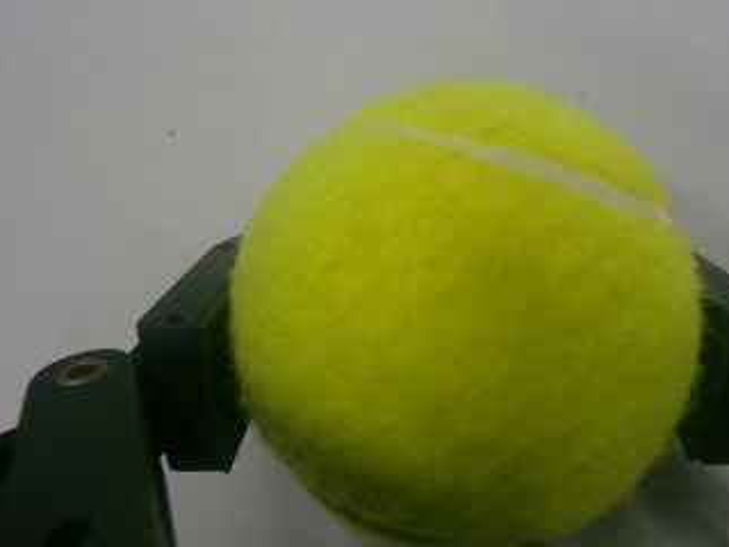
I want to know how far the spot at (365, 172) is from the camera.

Roughly 2.4 in from the viewpoint.

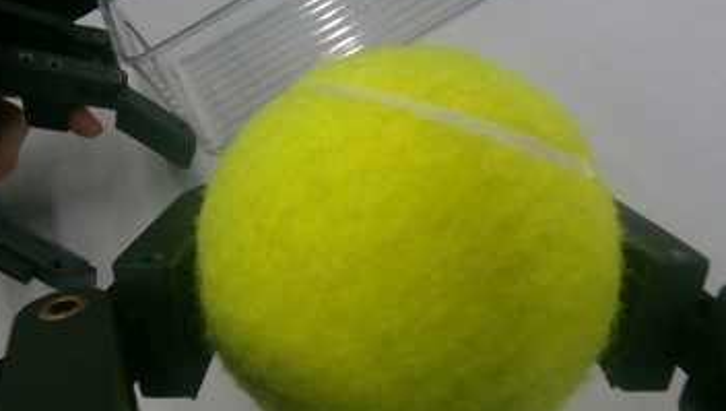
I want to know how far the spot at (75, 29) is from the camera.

Roughly 7.9 in from the viewpoint.

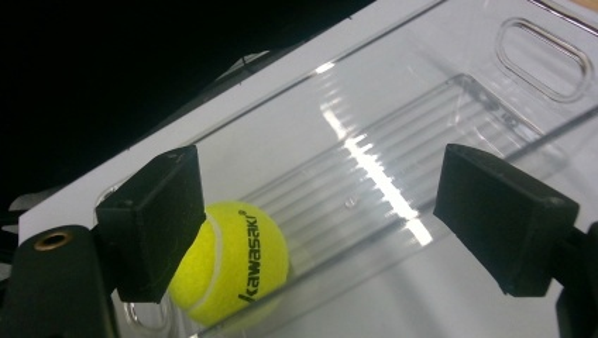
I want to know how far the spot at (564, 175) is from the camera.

Roughly 7.1 in from the viewpoint.

